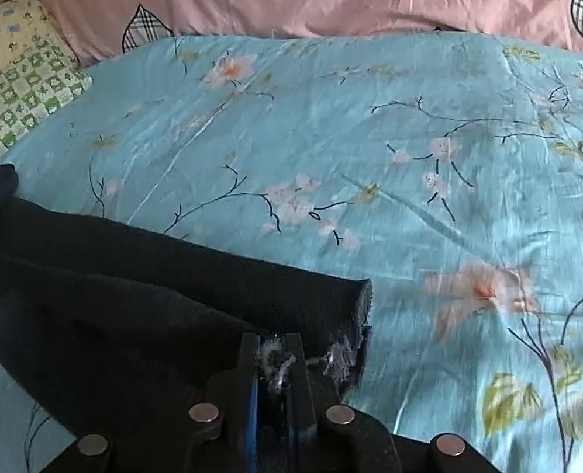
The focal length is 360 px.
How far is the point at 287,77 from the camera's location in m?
0.45

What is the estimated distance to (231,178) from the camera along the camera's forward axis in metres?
0.30

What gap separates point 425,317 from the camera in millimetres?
154

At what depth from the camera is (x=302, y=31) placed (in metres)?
0.56

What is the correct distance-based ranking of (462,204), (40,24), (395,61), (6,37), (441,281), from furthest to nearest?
(40,24)
(6,37)
(395,61)
(462,204)
(441,281)

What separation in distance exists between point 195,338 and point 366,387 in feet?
0.25

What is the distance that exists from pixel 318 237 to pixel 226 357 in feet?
0.34

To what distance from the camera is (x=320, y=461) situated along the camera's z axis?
6.5cm

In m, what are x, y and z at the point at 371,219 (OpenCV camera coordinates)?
(0.050, -0.011, 0.223)

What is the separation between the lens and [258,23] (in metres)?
0.58

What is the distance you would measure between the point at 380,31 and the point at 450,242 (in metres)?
0.46

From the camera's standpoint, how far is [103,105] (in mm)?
581

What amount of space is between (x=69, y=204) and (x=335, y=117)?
317 mm

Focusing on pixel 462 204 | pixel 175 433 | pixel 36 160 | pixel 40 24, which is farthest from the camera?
pixel 40 24

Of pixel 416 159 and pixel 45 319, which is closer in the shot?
pixel 45 319

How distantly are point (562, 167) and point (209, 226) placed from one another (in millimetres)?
269

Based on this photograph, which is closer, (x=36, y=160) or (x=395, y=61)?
(x=395, y=61)

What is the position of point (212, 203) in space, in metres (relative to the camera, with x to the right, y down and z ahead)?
(-0.061, -0.026, 0.273)

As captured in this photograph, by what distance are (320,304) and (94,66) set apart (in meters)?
0.89

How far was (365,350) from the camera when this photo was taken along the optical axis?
0.15 metres

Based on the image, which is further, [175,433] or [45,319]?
[45,319]

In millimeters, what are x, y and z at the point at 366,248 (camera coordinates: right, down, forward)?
(43, 7, 203)

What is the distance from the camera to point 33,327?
7.07 inches
